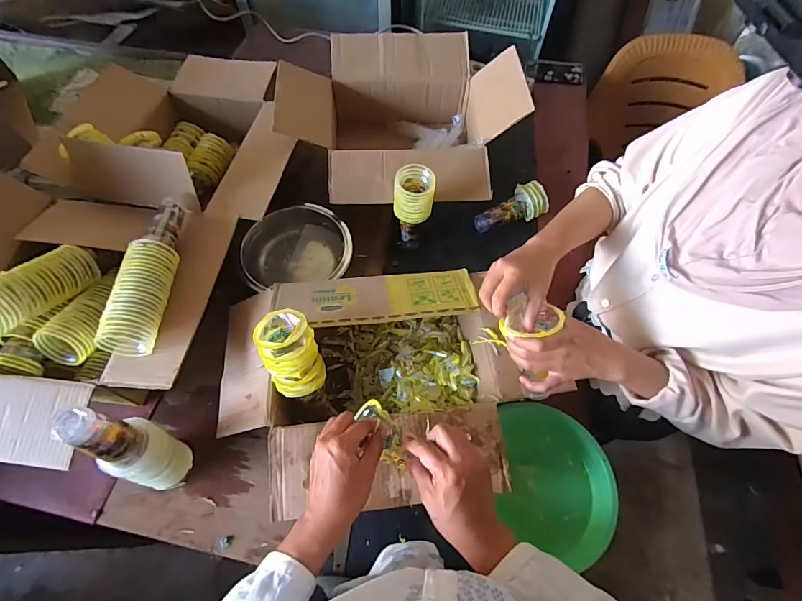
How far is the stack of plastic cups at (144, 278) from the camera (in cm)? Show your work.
Edge pixels: (170, 200), (121, 356)
Actual span: about 26.3 cm
Span in pixels = sqrt((170 - 121)^2 + (356 - 200)^2) = 164 px
Focal length: about 410 px
Distance from the camera = focal length * actual span / span in pixels = 410 * 26.3 / 164 = 65.8 cm
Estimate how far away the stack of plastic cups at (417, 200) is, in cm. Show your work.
Edge pixels: (415, 163), (411, 247)
Actual span: about 16.8 cm
Span in pixels = sqrt((415 - 411)^2 + (247 - 163)^2) = 84 px
Distance from the camera = focal length * actual span / span in pixels = 410 * 16.8 / 84 = 82.0 cm
